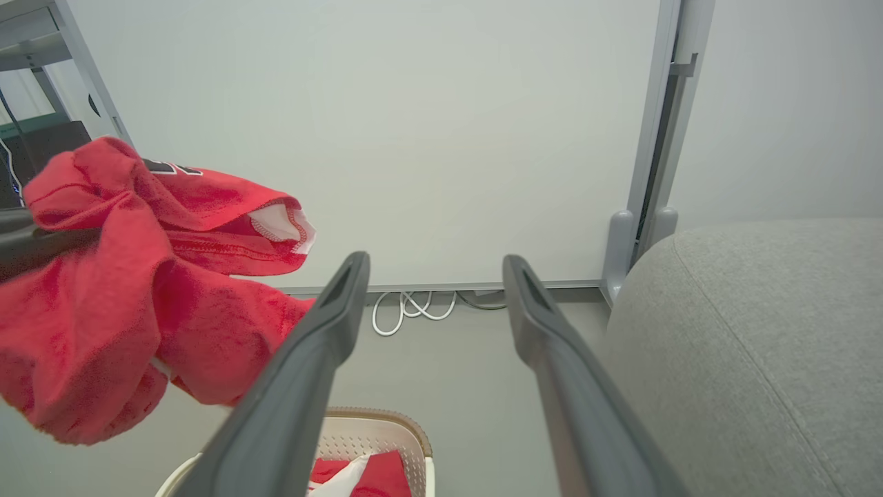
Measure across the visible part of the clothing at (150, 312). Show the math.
Physical size ≈ 13.1 cm
Endpoints: (120, 432), (187, 167)
Size in the image = √((187 − 120)² + (432 − 167)²) = 273 px
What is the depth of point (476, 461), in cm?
50.9
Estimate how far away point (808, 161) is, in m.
0.540
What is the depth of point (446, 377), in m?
0.646
